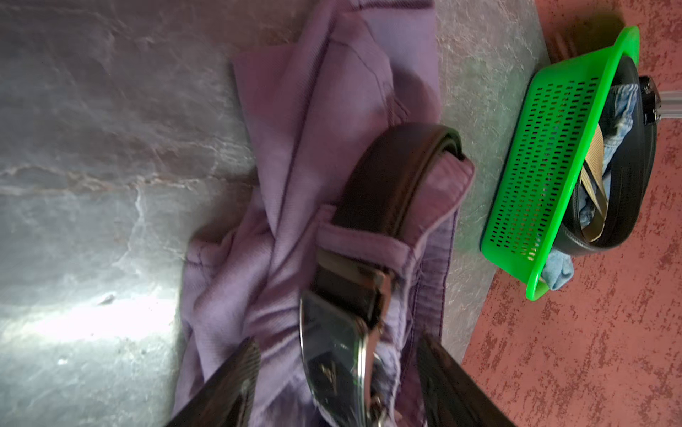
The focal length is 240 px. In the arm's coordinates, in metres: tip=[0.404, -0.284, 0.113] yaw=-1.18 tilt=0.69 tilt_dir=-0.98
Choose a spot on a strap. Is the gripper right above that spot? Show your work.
Strap: pixel (396, 162)
Spot straight below the gripper: (321, 327)
Gap right in the picture ≈ 0.055 m
Gap up in the picture ≈ 0.061 m
Picture right, in the arm's axes = (cos(yaw), sin(yaw)) = (cos(-1.18), sin(-1.18)) = (0.381, -0.925)
Picture up, in the arm's axes = (-sin(yaw), cos(yaw)) = (0.925, 0.381)
Move = gap right × picture right + gap up × picture up = 0.055 × (0.381, -0.925) + 0.061 × (0.925, 0.381) = (0.077, -0.028) m
New position = tip + move = (0.404, -0.284) + (0.077, -0.028) = (0.481, -0.312) m
Distance to move = √(0.077² + (-0.028)²) = 0.082 m
Lined up (within 0.02 m)? 0.082 ≥ 0.02, so no
